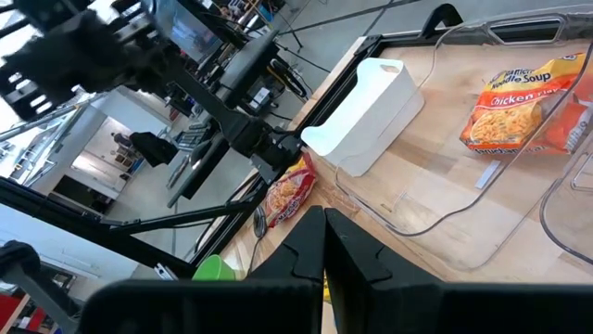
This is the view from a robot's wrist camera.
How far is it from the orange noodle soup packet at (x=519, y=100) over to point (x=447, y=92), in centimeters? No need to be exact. 17 centimeters
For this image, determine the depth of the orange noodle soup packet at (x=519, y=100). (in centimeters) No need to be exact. 31 centimeters
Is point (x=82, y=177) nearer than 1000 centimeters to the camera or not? yes
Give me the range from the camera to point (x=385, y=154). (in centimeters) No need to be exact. 50 centimeters
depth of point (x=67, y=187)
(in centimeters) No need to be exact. 420 centimeters
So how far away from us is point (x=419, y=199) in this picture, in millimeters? 403 millimeters
